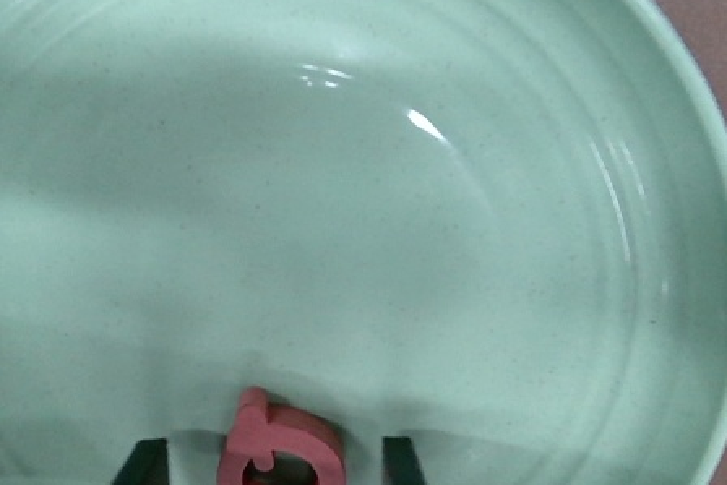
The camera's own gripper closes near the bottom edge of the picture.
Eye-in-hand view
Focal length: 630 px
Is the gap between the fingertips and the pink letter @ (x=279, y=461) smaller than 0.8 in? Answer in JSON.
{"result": true}
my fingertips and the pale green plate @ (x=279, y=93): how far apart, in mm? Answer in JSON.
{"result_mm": 96}
